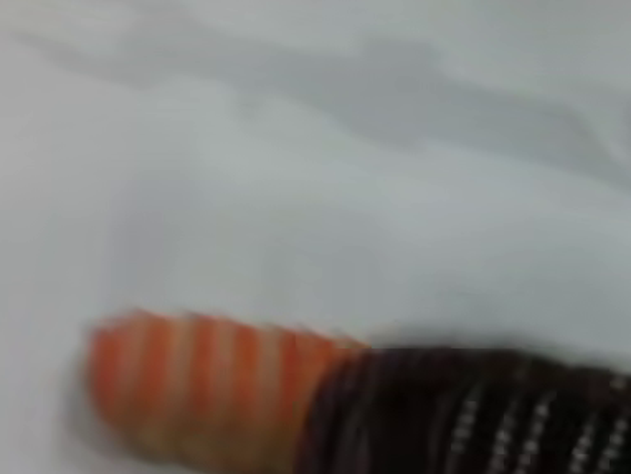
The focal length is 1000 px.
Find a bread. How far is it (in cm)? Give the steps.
Pixel: (213, 390)
Opposite edges: (204, 469), (229, 321)
Span in the image = sqrt((229 - 204)^2 + (469 - 321)^2) = 150 px
True span ≈ 7.3 cm
Depth = focal length * true span / span in the image = 1000 * 7.3 / 150 = 48.7 cm
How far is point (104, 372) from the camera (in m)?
0.484
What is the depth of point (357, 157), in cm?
64.6
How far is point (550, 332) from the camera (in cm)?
55.6
